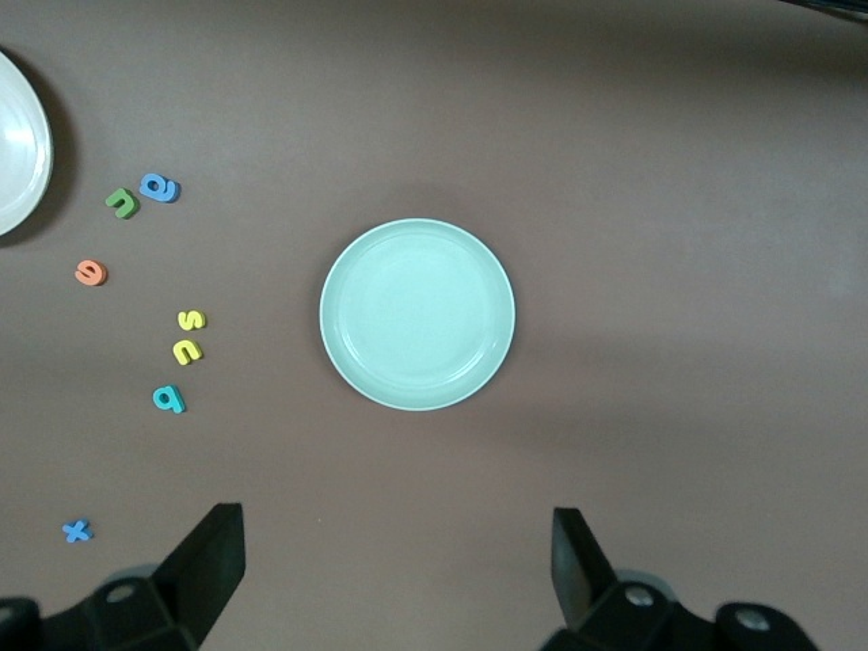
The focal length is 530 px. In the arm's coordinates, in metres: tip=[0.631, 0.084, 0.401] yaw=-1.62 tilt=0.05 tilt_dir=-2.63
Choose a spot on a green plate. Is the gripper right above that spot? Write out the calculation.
Green plate: at (417, 305)
Going straight down, the gripper lands at: (414, 326)
Error right in the picture ≈ 0.003 m
Error up in the picture ≈ 0.022 m
Picture right, in the arm's axes = (cos(yaw), sin(yaw)) = (cos(-1.62), sin(-1.62)) = (-0.049, -0.999)
Picture up, in the arm's axes = (-sin(yaw), cos(yaw)) = (0.999, -0.049)
Move = error right × picture right + error up × picture up = 0.003 × (-0.049, -0.999) + 0.022 × (0.999, -0.049) = (0.022, -0.004) m
Target = tip + move = (0.631, 0.084) + (0.022, -0.004) = (0.653, 0.080) m
Length of the move = √(0.022² + (-0.004)²) = 0.022 m
Lined up (within 0.02 m)? 0.022 ≥ 0.02, so no
